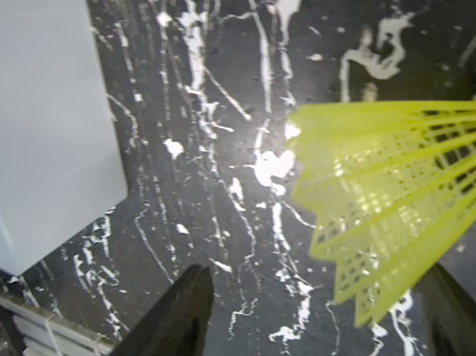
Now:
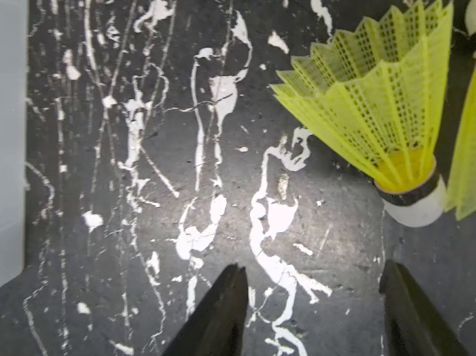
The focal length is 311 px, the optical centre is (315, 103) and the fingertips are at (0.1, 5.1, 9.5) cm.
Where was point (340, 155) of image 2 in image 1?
[449, 51]
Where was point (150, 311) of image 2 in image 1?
[240, 234]
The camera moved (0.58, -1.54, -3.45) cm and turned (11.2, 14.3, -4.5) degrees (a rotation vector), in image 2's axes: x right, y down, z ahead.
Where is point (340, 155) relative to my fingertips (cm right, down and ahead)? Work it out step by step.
Same point in image 1: (449, 51)
Lens distortion: small, but non-square pixels can throw off triangulation
Estimated depth ≈ 14.5 cm
Right of the camera = (x - centre x) · depth / focal length = (340 - 315) · 14.5 / 311 = 1.2 cm
Down from the camera = (y - centre y) · depth / focal length = (155 - 103) · 14.5 / 311 = 2.4 cm
Offset = (right, down, depth) - fingertips = (1.2, 2.4, 14.5) - (0.1, 5.1, 9.5) = (1.1, -2.7, 5.0) cm
Between the fingers? no
